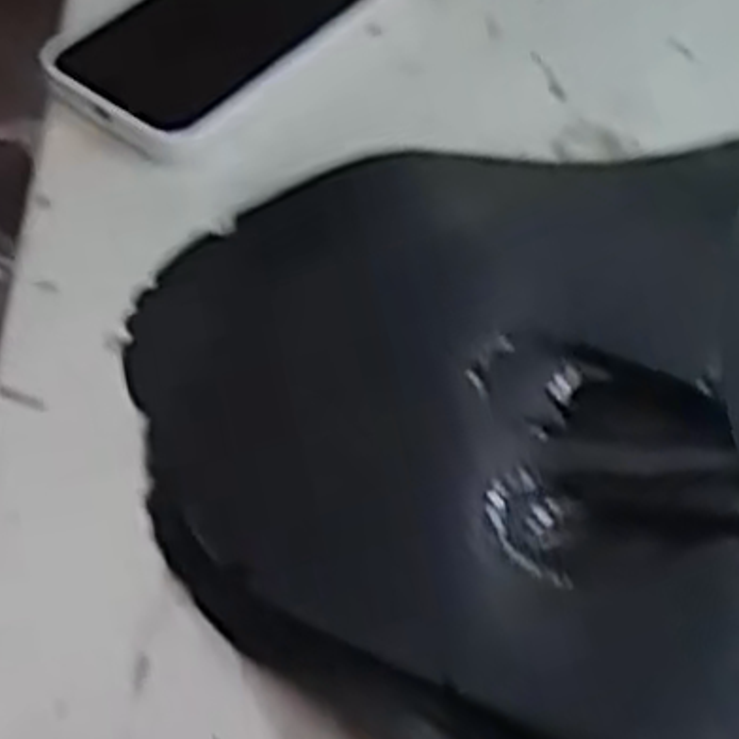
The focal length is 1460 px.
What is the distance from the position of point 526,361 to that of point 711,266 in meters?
0.10

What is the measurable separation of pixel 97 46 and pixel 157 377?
0.18 metres

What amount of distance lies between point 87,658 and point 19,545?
4.3 centimetres

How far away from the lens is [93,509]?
1.489 ft

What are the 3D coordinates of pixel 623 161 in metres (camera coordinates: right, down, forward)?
(0.100, -0.083, 0.587)

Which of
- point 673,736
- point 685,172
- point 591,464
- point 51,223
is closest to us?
point 673,736

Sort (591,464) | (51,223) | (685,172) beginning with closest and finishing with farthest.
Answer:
(591,464)
(51,223)
(685,172)

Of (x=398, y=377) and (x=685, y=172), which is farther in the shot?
(x=685, y=172)

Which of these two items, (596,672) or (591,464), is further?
(591,464)

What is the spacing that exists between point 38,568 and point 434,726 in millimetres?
125

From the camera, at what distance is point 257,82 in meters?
0.58

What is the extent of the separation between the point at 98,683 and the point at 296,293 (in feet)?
0.49

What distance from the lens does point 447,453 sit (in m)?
0.47

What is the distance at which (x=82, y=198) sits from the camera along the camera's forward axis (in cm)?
53.4

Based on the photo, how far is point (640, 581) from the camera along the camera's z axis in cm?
44.6

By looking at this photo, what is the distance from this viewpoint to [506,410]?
0.48 m

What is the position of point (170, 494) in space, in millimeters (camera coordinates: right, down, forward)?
(-62, 39, 459)

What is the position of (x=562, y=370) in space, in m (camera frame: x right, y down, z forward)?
(0.063, 0.000, 0.493)

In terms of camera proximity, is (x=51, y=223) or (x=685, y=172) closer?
(x=51, y=223)

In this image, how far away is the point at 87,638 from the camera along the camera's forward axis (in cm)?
42.8

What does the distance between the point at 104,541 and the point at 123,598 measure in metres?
0.02

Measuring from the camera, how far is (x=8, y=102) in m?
1.92

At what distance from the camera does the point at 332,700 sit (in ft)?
1.37
